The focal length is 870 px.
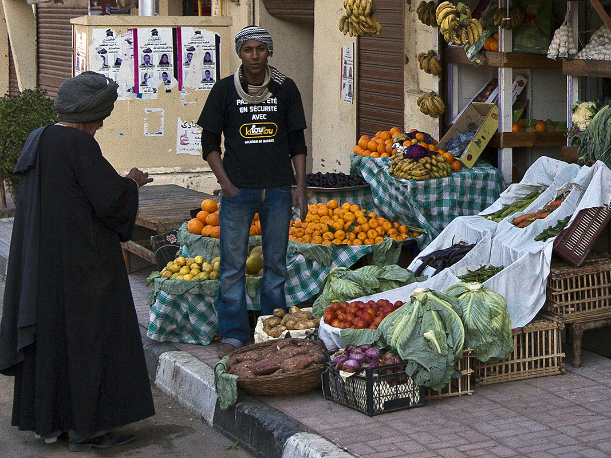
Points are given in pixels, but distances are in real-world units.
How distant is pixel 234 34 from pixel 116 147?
7.46 ft

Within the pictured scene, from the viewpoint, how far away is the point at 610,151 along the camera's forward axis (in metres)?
5.51

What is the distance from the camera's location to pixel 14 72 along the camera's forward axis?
1922 centimetres

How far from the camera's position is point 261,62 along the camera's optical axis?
5465 mm

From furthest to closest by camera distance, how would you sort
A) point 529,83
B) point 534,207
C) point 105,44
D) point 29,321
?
point 105,44
point 529,83
point 534,207
point 29,321

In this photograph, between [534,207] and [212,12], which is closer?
[534,207]

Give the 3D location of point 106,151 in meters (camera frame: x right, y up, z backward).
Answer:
(-2.38, 0.93, -10.42)

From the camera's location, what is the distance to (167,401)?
562cm

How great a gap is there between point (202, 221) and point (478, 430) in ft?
10.3

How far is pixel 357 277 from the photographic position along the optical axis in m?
5.79

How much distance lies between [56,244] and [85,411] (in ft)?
2.89

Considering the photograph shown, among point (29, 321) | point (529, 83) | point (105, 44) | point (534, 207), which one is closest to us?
point (29, 321)

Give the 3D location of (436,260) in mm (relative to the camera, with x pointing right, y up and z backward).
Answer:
(890, -216, -5910)

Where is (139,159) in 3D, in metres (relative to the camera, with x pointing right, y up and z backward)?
(-2.03, 0.85, -10.62)

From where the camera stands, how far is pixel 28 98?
34.3ft

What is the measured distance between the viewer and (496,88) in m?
7.42

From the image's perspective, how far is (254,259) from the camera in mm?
6375

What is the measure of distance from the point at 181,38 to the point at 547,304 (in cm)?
665

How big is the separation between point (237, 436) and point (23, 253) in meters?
1.54

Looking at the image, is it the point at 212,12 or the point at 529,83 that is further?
the point at 212,12

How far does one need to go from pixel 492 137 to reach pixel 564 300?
6.99 ft

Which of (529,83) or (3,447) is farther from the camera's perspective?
(529,83)

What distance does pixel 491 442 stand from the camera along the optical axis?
4254 mm
